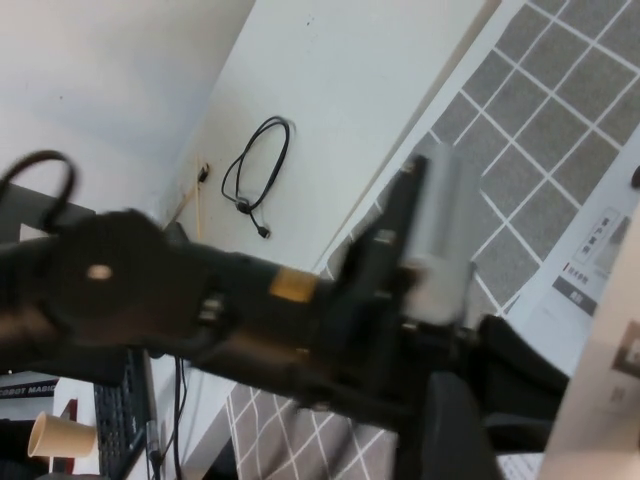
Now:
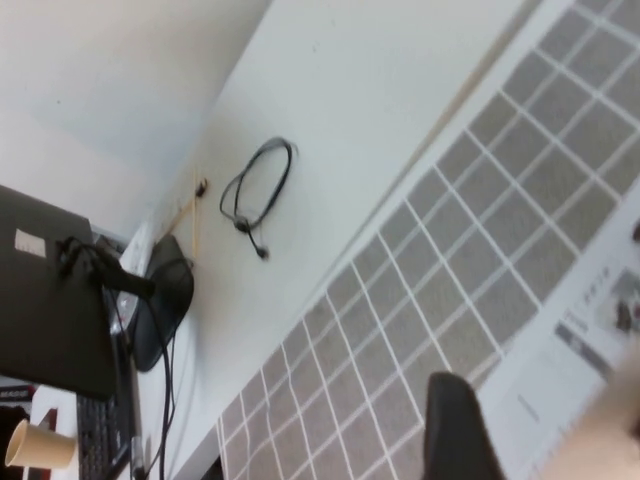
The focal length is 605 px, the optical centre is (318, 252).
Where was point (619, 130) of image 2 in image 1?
[617, 77]
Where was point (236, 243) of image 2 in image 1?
[238, 225]
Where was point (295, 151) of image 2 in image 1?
[292, 129]
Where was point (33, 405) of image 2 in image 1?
[55, 398]
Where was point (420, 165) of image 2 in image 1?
[416, 131]
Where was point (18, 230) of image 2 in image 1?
[22, 224]
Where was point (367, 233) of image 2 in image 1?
[365, 204]
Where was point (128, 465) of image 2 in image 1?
[144, 450]
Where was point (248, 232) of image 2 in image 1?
[249, 213]
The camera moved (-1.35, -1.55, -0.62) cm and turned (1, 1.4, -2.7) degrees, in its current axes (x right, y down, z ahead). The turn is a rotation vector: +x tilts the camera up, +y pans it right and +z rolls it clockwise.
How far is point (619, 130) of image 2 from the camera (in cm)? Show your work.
In image 1: (617, 77)
Lens distortion: small
Corrected for the turn = (617, 77) rotated by (-1, -1.4, 2.7) degrees = (605, 104)
Parallax in y = 104 − 130 = -26 px
Pixels from centre = 104 − 252 = -148 px
Depth = (focal length × move down − pixels from centre × move ahead) ÷ parallax = (605 × (-1.55) − (-148) × (-0.62)) ÷ (-26) = (-937.75 − 91.76) ÷ (-26) = -1029.51 ÷ (-26) = 39.6 cm
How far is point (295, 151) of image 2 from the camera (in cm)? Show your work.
In image 1: (292, 129)
Lens distortion: small
Corrected for the turn = (292, 129) rotated by (-1, -1.4, 2.7) degrees = (283, 138)
Parallax in y = 138 − 151 = -13 px
Pixels from centre = 138 − 252 = -114 px
Depth = (focal length × move down − pixels from centre × move ahead) ÷ parallax = (605 × (-1.55) − (-114) × (-0.62)) ÷ (-13) = (-937.75 − 70.68) ÷ (-13) = -1008.43 ÷ (-13) = 77.6 cm
